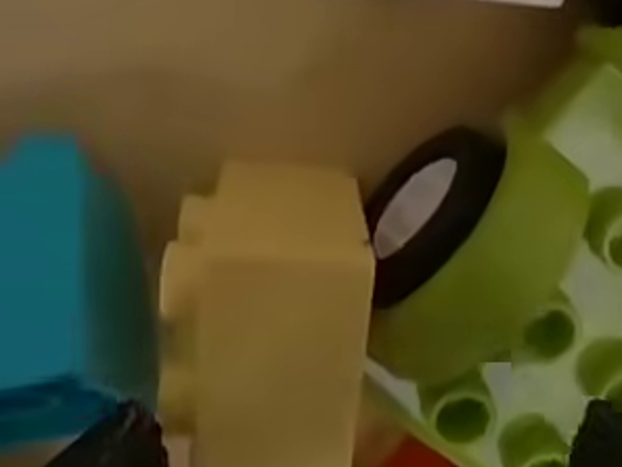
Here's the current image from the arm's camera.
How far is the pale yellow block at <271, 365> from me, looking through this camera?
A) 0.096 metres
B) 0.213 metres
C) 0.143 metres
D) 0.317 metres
A) 0.096 metres
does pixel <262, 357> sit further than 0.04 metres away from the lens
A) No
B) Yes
B) Yes
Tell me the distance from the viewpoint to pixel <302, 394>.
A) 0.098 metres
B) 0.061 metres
A) 0.098 metres
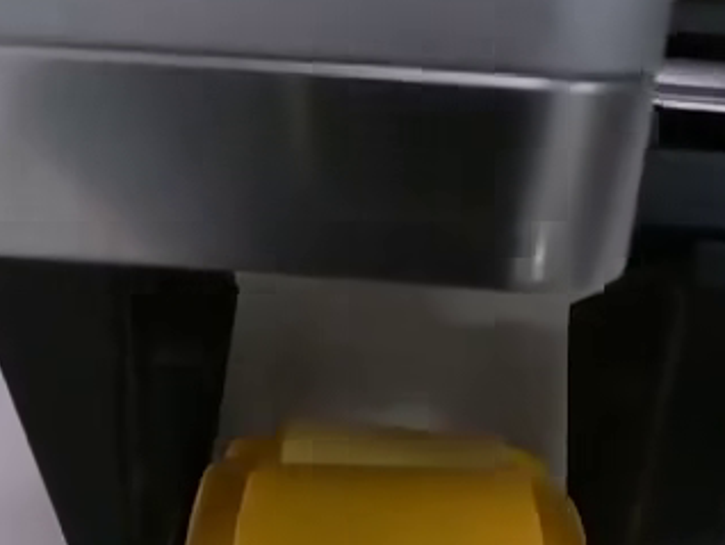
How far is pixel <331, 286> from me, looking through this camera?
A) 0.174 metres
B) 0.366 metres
A) 0.174 metres
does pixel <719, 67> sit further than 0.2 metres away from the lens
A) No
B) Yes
A) No
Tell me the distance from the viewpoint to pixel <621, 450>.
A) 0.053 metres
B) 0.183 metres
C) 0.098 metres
C) 0.098 metres
